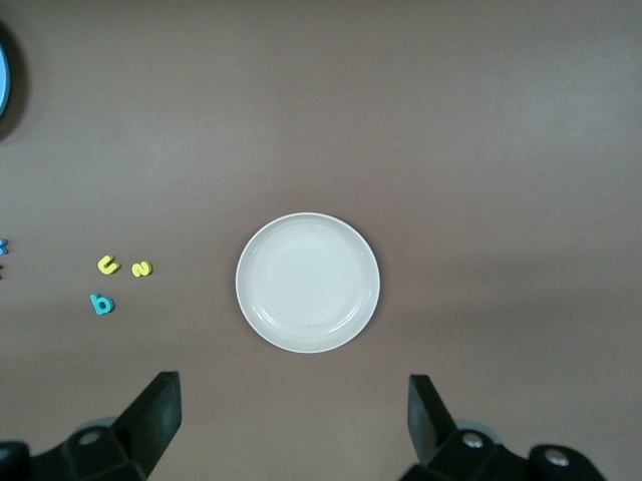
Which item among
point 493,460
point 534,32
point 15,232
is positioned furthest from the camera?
point 15,232

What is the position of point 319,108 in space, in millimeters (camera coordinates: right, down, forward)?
(-5, -181, 527)

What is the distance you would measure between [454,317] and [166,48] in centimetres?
54.9

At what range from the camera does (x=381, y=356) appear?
56.8 centimetres

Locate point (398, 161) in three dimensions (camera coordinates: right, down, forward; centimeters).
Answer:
(10.3, -11.0, 53.2)

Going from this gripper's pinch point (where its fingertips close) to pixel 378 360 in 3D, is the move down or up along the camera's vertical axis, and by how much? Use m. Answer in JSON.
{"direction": "down", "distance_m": 0.114}

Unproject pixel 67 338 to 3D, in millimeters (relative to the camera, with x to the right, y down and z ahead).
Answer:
(-387, 146, 581)

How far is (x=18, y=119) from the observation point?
1.777 ft

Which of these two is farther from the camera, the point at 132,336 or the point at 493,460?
the point at 132,336

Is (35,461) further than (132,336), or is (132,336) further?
(132,336)

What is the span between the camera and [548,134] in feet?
1.71

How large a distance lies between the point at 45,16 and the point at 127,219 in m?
0.29

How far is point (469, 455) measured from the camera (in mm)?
98

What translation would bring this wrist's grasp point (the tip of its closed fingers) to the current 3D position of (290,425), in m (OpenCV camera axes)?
(-0.039, 0.219, 0.424)

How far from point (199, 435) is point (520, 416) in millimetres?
487

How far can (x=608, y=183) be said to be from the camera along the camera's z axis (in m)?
0.53

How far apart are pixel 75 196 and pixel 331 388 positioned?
0.47 metres

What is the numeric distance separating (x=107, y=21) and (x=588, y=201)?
702 millimetres

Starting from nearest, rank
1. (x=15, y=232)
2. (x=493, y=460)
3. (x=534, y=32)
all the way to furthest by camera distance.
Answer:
(x=493, y=460), (x=534, y=32), (x=15, y=232)

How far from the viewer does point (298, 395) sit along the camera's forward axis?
1.905 feet

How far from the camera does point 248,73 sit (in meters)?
0.52

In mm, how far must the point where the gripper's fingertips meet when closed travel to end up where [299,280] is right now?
390

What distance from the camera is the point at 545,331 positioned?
0.56 metres

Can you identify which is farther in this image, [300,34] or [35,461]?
[300,34]

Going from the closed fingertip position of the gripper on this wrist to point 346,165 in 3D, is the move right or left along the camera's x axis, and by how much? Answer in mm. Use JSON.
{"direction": "right", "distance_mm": 43}

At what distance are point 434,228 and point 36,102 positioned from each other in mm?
584

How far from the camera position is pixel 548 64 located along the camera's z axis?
0.51m
